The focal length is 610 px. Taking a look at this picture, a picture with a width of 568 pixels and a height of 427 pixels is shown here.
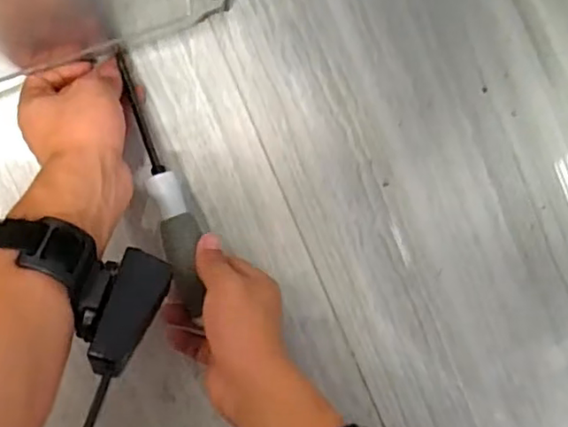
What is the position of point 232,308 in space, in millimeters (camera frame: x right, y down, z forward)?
(-32, 58, 373)

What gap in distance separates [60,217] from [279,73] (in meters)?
0.22

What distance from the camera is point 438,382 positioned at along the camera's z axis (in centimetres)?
51.2

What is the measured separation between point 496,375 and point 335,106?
0.26 m

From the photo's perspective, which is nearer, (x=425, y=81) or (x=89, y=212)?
(x=89, y=212)

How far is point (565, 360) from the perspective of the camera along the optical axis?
0.52m

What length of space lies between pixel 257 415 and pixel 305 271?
16.3 cm

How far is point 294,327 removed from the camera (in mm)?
491

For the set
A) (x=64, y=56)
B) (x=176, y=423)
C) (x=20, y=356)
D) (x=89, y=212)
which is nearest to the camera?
(x=20, y=356)

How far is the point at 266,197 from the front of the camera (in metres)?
0.48

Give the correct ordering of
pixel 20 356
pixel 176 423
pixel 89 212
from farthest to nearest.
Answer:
1. pixel 176 423
2. pixel 89 212
3. pixel 20 356

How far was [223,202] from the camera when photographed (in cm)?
48.0

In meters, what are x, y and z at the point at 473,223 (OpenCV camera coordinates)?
(0.158, 0.008, 0.506)

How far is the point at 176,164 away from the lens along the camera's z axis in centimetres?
47.1

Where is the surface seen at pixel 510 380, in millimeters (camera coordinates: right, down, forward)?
(193, 142, 516)

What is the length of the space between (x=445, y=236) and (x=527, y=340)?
11.5 cm

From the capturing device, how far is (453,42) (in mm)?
496

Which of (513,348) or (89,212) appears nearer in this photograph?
(89,212)

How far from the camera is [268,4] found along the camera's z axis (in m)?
0.48

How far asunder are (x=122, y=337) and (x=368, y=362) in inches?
9.29

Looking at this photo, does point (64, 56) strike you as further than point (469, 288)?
No

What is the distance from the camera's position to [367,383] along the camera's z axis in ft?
1.65

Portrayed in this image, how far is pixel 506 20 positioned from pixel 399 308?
0.833ft
